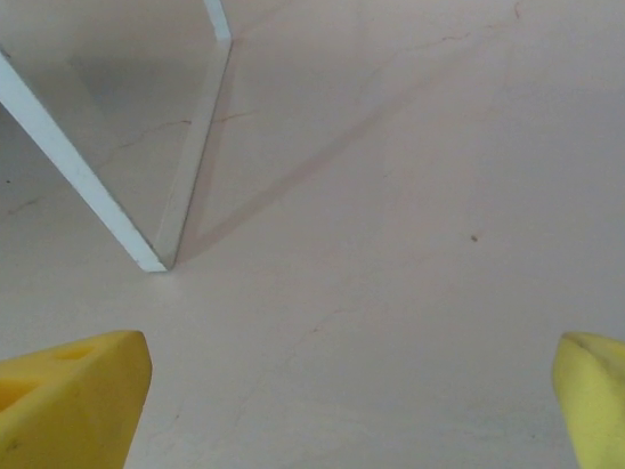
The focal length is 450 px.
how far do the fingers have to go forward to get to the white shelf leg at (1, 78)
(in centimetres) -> 5.5 centimetres
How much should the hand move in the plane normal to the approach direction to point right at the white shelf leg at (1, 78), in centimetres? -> left by 9.8 centimetres, then up by 4.6 centimetres
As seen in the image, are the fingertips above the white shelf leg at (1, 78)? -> no
